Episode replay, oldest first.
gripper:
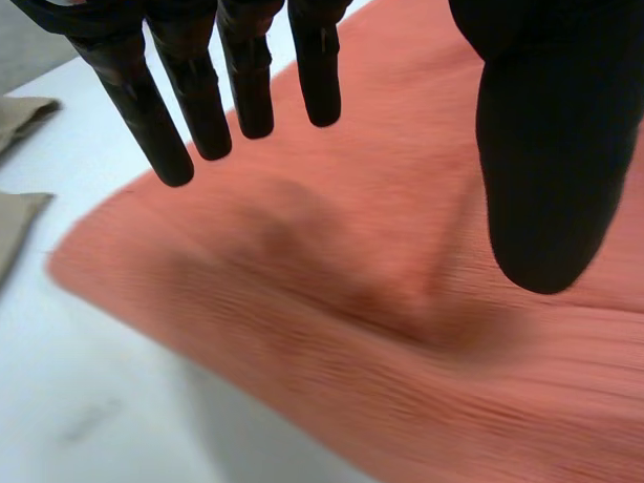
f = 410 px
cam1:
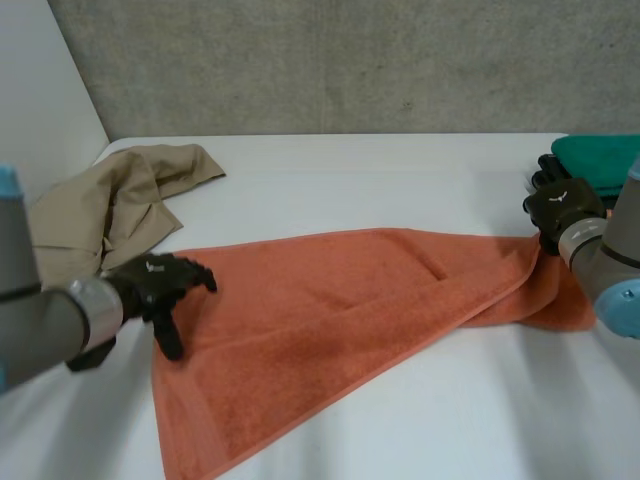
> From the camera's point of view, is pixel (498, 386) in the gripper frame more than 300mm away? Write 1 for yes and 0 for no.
0
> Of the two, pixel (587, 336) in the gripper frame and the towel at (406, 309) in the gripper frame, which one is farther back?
The towel at (406, 309) in the gripper frame is the farther one.
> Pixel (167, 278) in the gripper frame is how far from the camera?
The depth is 220mm.
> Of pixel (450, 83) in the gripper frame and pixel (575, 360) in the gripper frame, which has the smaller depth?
Pixel (575, 360) in the gripper frame is nearer.
